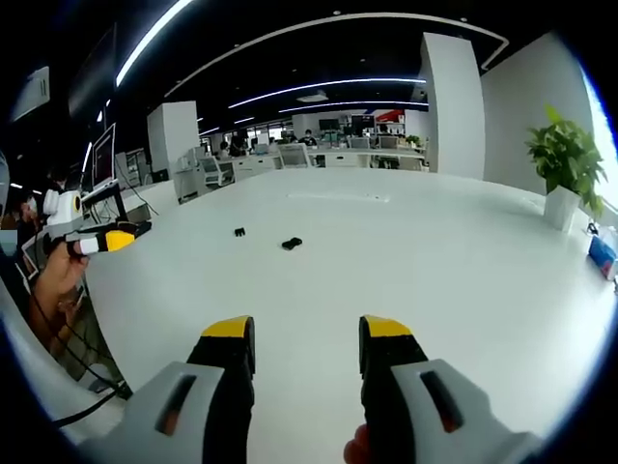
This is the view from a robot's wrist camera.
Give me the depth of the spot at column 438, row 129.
196.7 cm

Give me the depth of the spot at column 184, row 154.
397.8 cm

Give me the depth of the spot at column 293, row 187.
73.5 cm

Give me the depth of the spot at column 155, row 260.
31.6 cm

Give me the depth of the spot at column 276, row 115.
491.2 cm

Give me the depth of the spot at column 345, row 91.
451.9 cm

